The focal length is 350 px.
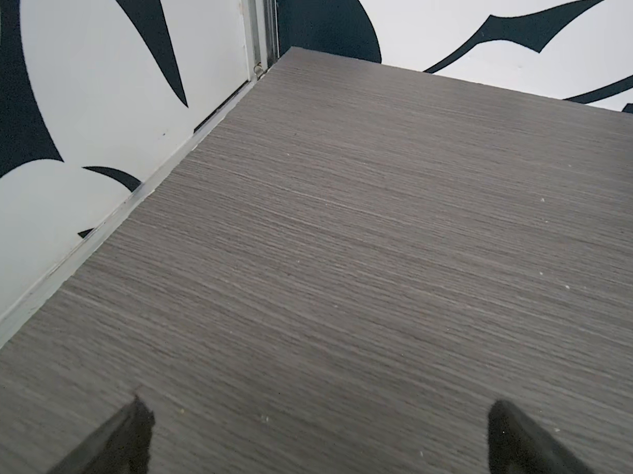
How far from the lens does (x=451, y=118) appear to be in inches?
13.19

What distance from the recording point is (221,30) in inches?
15.11

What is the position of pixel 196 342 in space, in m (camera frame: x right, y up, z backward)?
(-0.064, -0.053, -0.188)

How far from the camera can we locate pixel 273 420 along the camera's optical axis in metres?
0.165

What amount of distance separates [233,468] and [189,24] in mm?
356

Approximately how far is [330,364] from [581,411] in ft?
0.399

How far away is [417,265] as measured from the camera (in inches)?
8.83

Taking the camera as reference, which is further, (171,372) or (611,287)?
(611,287)

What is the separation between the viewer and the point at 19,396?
0.169 m

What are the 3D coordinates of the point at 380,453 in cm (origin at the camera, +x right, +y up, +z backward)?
(2.9, -9.0, -15.8)

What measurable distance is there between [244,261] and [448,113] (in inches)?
9.74

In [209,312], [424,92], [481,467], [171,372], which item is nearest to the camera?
[481,467]

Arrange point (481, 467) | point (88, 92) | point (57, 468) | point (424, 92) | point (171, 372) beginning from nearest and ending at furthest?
point (57, 468), point (481, 467), point (171, 372), point (88, 92), point (424, 92)

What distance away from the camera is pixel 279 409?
0.551ft

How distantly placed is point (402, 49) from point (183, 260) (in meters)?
0.346

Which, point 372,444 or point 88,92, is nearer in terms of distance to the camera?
point 372,444

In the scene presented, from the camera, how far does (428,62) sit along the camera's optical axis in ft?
1.338

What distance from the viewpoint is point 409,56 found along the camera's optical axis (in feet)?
1.347

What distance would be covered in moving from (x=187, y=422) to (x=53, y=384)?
0.072m

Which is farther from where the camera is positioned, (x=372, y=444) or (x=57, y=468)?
(x=372, y=444)

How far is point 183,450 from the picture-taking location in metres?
0.156

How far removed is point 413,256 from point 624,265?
5.40 inches

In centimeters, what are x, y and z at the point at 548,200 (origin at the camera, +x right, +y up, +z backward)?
(17.8, 2.7, -26.7)
